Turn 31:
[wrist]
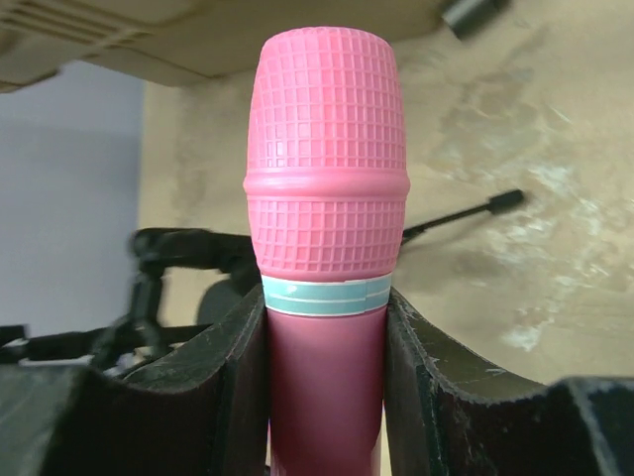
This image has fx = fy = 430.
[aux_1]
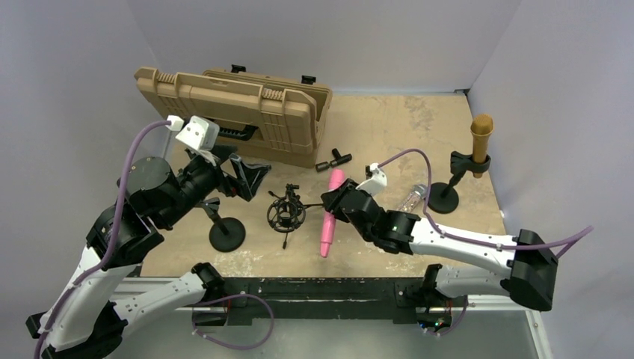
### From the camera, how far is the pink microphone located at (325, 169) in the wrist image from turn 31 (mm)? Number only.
99

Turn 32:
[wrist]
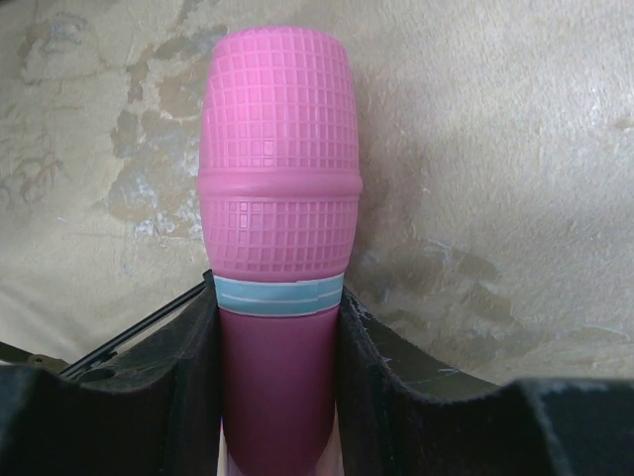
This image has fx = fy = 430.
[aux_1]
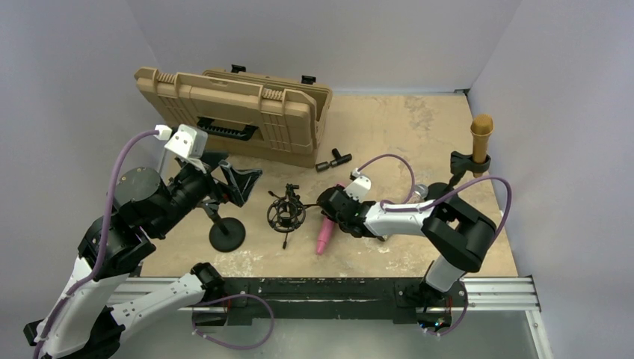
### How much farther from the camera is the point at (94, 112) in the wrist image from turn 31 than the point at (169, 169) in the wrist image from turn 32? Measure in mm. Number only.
516

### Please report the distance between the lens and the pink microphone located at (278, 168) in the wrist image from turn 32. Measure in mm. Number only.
98

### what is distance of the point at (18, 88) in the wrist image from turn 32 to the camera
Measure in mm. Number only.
192

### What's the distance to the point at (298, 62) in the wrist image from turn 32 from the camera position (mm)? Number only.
100

